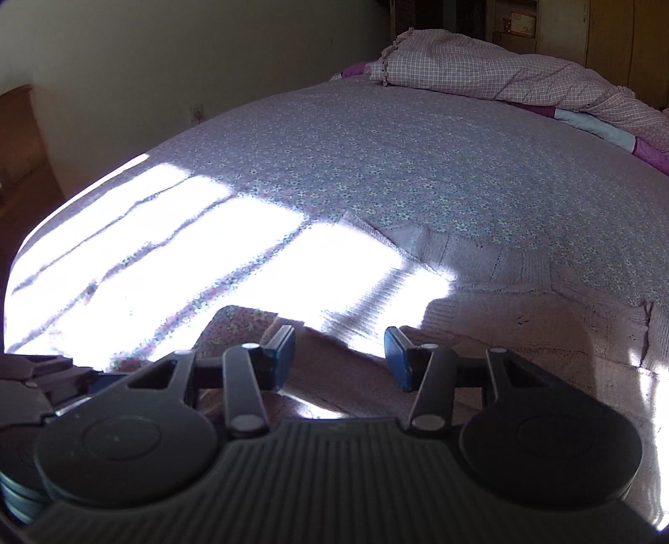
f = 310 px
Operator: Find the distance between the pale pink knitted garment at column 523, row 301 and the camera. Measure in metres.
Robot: Roughly 0.180 metres.
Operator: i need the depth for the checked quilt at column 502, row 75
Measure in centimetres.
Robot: Roughly 69.2 centimetres.
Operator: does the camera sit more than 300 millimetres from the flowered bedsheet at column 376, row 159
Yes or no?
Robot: Yes.
